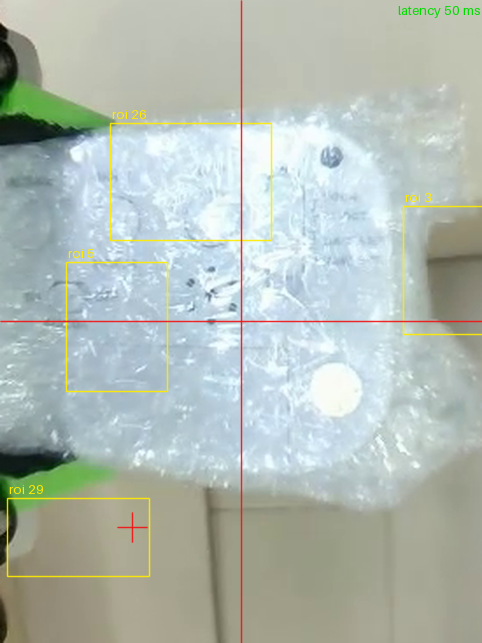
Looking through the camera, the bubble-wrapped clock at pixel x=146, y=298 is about 11.9 cm away.
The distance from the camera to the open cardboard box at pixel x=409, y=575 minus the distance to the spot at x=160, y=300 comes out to 18.5 cm.
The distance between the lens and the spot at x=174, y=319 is 11.8 cm.
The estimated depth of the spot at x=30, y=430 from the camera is 12.6 cm.
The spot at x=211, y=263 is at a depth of 11.6 cm.
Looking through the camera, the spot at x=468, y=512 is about 30.1 cm away.
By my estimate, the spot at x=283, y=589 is 31.8 cm from the camera.
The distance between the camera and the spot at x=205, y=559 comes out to 32.8 cm.
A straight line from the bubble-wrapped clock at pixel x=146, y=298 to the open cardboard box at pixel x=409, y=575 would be 25.2 cm long.
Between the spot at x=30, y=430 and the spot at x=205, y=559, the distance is 22.9 cm.
